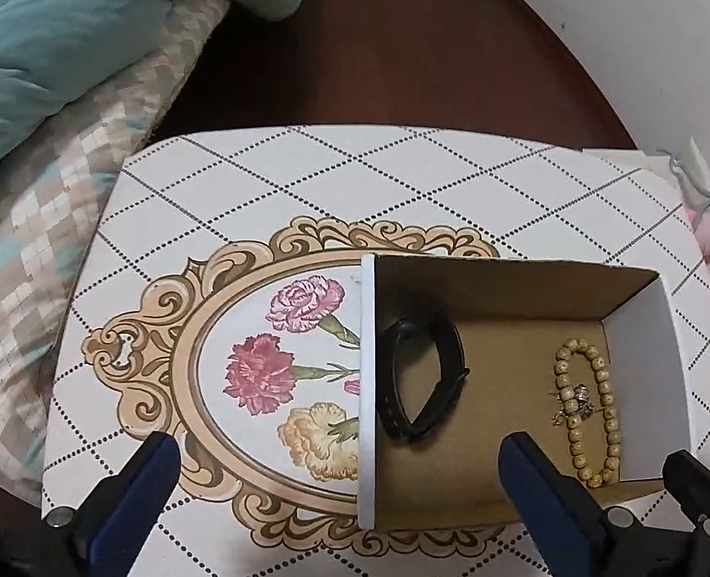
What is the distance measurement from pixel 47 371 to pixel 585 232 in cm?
45.7

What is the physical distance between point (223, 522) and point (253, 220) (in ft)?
0.667

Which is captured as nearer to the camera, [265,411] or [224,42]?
[265,411]

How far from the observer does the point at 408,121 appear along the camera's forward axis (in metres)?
0.976

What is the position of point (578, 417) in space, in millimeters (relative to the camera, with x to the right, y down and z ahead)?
(140, 77, 203)

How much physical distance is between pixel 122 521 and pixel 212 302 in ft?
0.620

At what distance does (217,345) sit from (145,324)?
5.7 centimetres

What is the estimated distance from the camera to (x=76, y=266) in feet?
0.902

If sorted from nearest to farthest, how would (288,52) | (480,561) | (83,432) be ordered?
(480,561), (83,432), (288,52)

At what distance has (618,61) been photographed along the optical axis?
33.78 inches

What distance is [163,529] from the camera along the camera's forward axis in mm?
177

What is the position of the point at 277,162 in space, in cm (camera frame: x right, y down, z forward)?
(-6.1, -10.2, 29.8)

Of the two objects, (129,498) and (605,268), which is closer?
(129,498)

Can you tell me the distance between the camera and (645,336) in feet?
0.620

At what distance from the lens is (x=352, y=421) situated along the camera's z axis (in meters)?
0.212

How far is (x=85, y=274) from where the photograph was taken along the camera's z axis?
0.828 feet

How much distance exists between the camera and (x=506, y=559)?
0.569ft

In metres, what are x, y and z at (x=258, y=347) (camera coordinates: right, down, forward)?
(-0.059, 0.036, 0.230)

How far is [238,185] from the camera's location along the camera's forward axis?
11.31 inches

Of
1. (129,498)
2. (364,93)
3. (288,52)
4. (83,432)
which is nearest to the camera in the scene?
(129,498)

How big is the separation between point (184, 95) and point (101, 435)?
116.4cm

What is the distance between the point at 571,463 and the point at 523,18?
6.415 ft

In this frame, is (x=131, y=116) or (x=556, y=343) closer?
(x=556, y=343)
